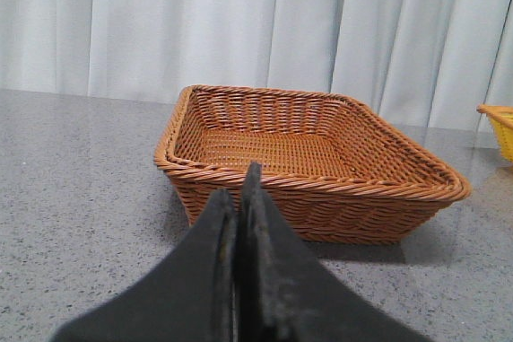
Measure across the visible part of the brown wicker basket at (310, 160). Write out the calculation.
Physical size ≈ 23.9 cm
Edges: (155, 150), (468, 181)
Size in pixels = √((468 - 155)² + (181 - 150)²) = 315 px
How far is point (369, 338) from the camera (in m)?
0.058
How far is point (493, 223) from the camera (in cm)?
42.9
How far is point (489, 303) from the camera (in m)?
0.300
